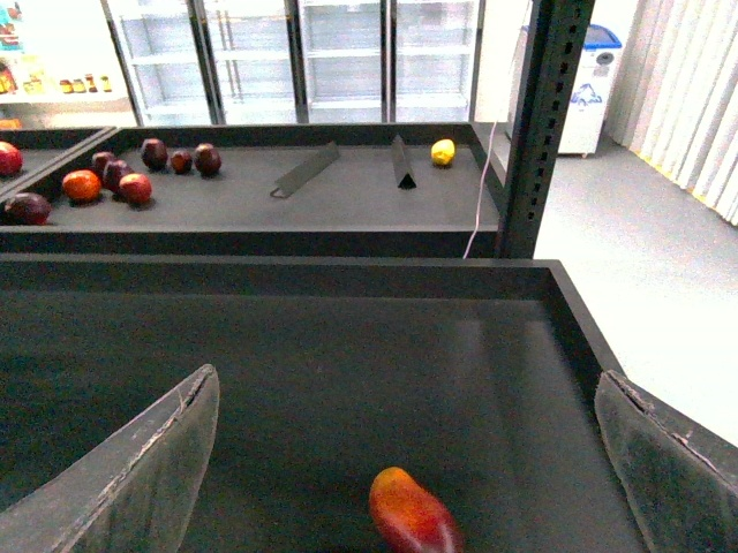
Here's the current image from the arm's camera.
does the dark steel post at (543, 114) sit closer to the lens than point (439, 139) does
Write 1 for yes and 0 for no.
1
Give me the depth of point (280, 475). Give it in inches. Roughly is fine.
21
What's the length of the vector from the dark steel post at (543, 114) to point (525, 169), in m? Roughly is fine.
0.09
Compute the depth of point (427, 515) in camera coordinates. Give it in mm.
444
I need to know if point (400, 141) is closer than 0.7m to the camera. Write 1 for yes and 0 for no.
0
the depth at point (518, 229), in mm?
788
